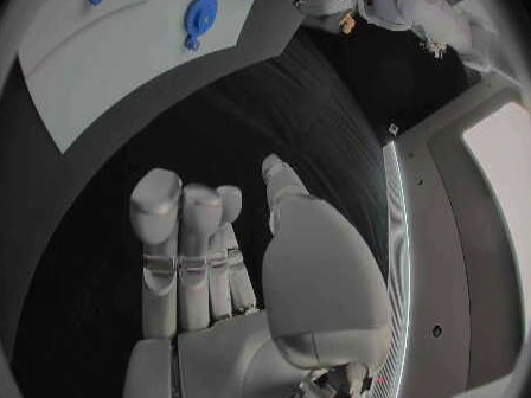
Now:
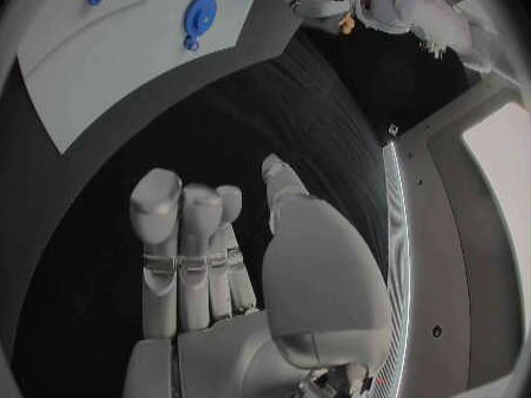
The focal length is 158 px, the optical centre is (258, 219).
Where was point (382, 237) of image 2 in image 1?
[382, 237]
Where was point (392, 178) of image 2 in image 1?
[393, 177]
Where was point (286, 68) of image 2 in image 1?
[286, 67]
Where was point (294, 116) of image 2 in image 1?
[294, 116]
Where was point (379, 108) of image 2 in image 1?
[380, 108]
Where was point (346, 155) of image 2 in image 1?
[346, 155]
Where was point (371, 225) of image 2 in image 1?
[371, 225]
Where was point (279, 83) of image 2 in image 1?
[279, 83]
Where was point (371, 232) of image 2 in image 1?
[371, 232]
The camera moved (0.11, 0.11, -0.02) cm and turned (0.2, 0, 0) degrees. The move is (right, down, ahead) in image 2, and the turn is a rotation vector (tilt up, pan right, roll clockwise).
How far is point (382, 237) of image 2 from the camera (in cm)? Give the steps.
Match in image 1: (382, 237)
Lens distortion: too large to triangulate
Depth: about 154.2 cm
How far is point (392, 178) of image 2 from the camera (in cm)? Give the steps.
Match in image 1: (393, 177)
Lens distortion: too large to triangulate
Depth: about 209.2 cm
